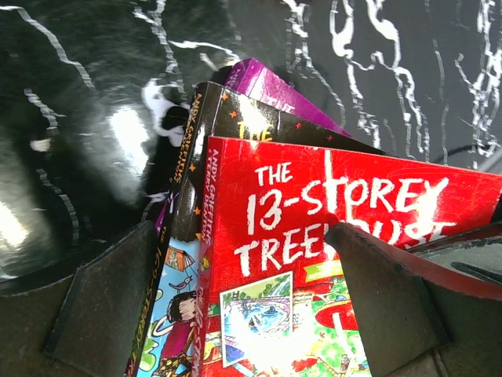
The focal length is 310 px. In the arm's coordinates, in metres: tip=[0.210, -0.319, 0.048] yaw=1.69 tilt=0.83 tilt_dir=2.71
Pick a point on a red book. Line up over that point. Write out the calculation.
Red book: at (314, 236)
Where the gripper would land: (248, 231)
Error right in the picture ≈ 0.023 m
Error up in the picture ≈ -0.001 m
Picture right, in the arm's axes = (cos(yaw), sin(yaw)) = (cos(1.69), sin(1.69)) = (-0.119, 0.993)
Picture up, in the arm's axes = (-sin(yaw), cos(yaw)) = (-0.993, -0.119)
Move = error right · picture right + error up · picture up = 0.023 · (-0.119, 0.993) + (-0.001) · (-0.993, -0.119) = (-0.002, 0.023) m
Goal = tip + move = (0.210, -0.319) + (-0.002, 0.023) = (0.208, -0.296) m
Length of the move = √((-0.002)² + 0.023²) = 0.023 m
Lined up already (within 0.02 m)? 0.023 ≥ 0.02, so no
